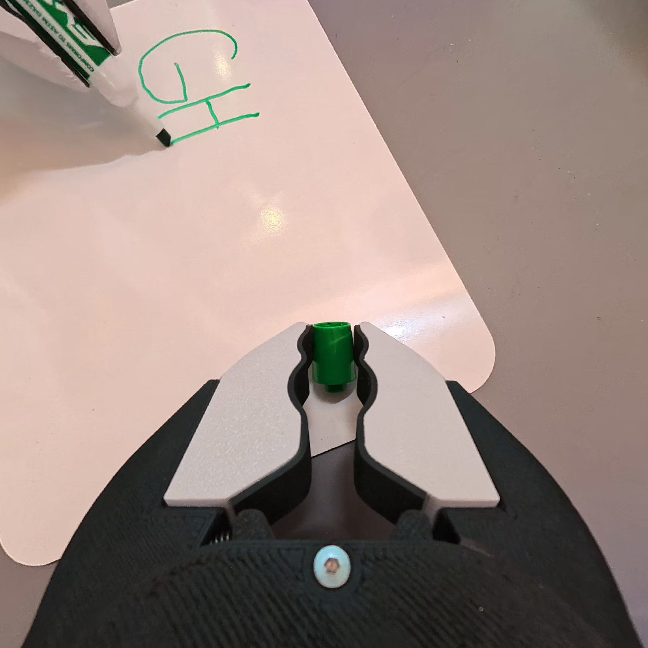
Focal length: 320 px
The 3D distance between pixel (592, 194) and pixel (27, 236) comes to 302 millimeters.
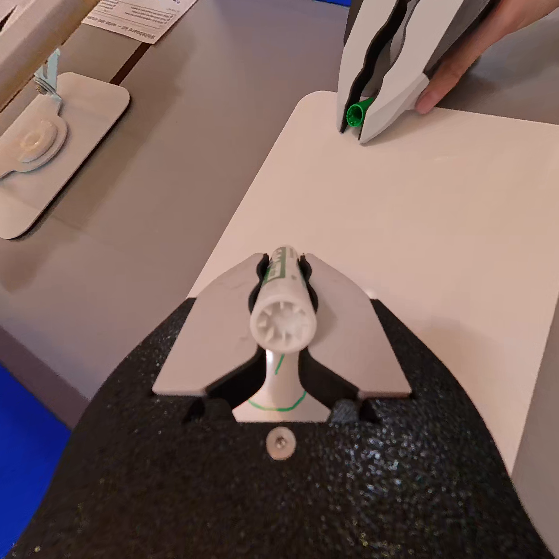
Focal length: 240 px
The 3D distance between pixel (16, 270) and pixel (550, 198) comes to 474 millimeters.
